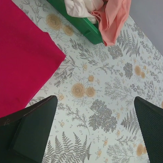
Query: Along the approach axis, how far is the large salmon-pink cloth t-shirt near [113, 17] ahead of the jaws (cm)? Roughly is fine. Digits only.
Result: 25
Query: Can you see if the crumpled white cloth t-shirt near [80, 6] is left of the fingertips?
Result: Yes.
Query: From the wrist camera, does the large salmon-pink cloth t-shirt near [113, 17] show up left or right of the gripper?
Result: right
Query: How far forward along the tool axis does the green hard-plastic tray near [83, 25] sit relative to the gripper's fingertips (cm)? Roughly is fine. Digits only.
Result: 25
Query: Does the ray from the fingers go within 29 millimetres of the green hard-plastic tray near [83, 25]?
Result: No.
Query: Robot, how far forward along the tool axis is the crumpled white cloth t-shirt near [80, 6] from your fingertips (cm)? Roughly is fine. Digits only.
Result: 22
